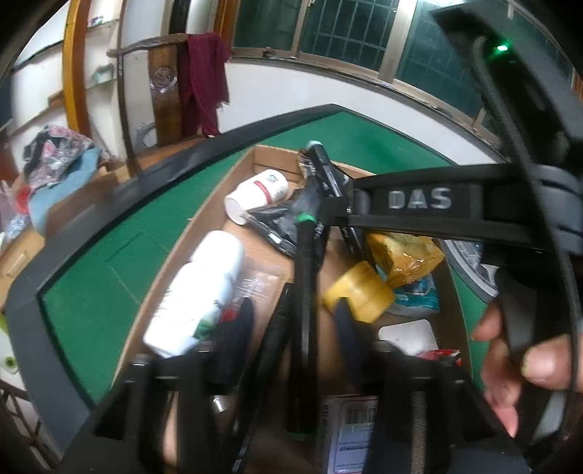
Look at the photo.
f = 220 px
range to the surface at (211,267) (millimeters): 112
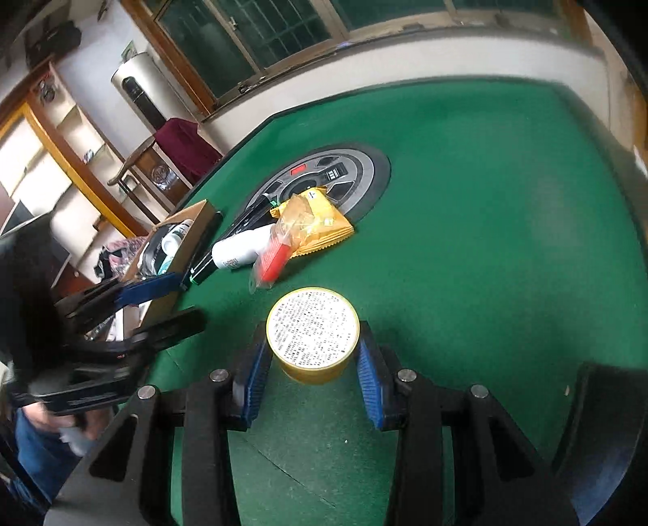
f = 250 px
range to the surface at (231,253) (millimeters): 237
